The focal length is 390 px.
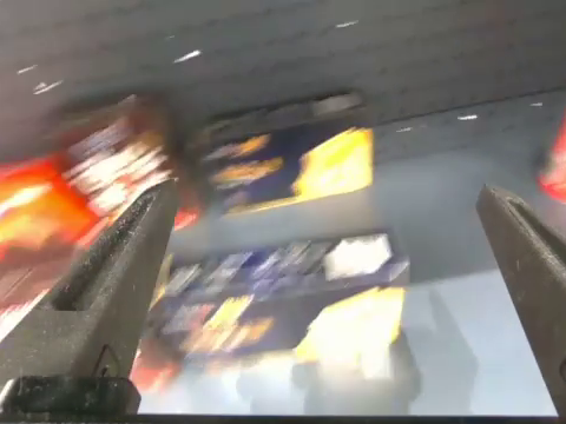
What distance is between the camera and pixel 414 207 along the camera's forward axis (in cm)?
39.7

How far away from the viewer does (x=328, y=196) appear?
0.428 meters

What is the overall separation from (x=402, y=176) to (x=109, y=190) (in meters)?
0.304

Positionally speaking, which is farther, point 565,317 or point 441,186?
point 441,186

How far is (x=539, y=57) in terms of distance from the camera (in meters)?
0.378

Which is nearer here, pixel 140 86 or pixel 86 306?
pixel 86 306

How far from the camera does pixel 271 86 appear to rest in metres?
0.370

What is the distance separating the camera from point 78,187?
1.185 feet

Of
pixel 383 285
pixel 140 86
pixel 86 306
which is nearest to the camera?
pixel 86 306

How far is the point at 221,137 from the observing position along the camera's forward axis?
362mm

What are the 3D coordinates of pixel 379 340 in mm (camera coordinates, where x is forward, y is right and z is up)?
(296, 75, -100)

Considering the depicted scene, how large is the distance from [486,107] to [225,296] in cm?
34.9

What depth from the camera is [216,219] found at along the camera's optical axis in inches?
16.93

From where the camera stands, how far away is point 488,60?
37.3cm

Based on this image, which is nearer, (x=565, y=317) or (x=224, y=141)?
(x=565, y=317)

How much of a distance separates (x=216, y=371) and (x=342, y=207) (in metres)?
0.204

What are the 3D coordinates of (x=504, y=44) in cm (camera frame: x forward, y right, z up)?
(36.3, 21.2, 16.1)

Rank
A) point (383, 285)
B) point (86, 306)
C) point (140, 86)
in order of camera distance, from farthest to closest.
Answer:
point (140, 86), point (383, 285), point (86, 306)

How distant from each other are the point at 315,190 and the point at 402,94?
13.2cm

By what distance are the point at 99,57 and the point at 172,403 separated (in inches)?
11.36

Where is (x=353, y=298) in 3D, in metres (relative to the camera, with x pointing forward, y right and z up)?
(0.248, 0.046, -0.056)

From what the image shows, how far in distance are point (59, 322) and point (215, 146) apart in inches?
12.16

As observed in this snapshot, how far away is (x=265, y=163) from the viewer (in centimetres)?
38.6
